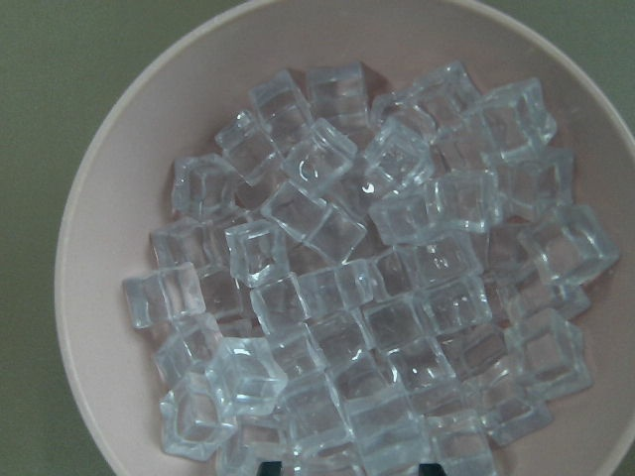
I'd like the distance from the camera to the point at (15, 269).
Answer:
26.3 centimetres
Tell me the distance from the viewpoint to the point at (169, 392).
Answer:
18.9 centimetres
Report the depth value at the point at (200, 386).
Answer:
18.4 centimetres
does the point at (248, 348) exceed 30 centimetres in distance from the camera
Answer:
no
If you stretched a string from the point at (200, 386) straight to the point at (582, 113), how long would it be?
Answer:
17.3 centimetres
